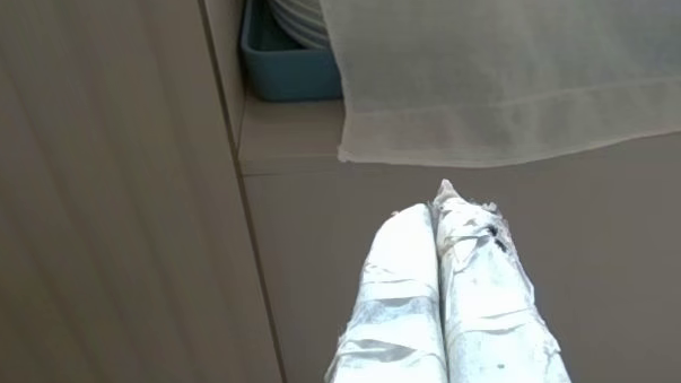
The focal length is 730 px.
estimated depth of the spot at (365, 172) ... 0.51 meters
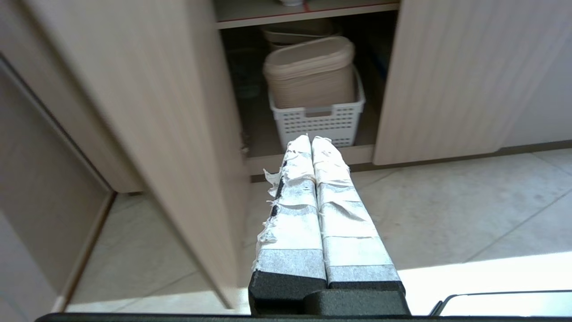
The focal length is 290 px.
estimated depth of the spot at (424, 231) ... 0.81 meters
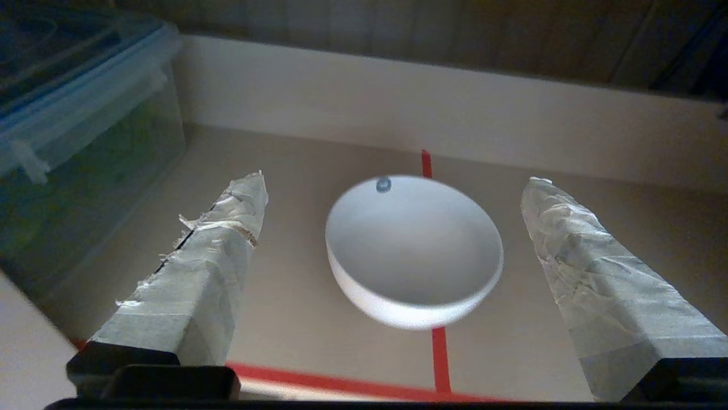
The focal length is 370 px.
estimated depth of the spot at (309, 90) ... 0.39 meters
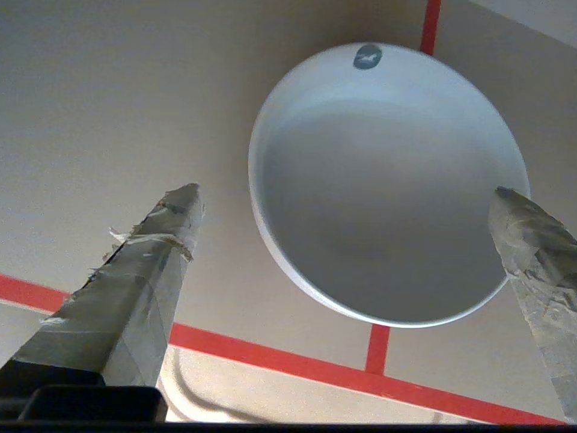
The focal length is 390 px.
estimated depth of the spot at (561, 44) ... 0.27 meters
